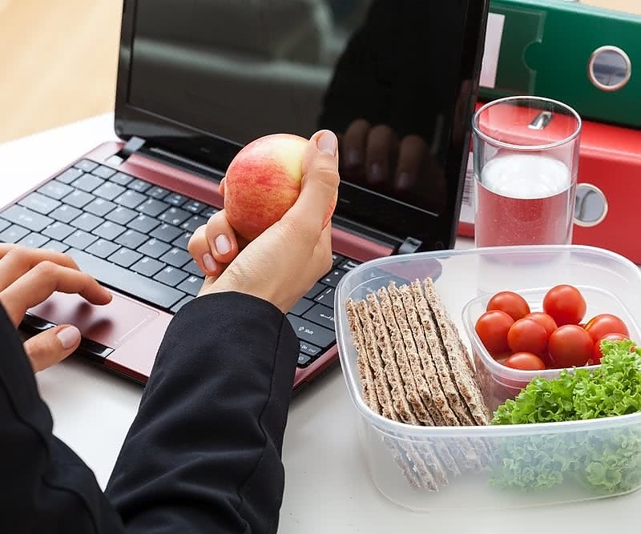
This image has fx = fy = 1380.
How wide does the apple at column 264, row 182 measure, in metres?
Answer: 0.067
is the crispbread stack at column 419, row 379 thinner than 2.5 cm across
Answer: No.
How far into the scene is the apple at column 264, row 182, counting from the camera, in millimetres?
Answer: 803
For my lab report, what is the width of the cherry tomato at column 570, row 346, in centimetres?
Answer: 2.7
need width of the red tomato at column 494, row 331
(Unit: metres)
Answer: 0.026
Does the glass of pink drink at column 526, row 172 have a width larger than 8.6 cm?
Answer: No.
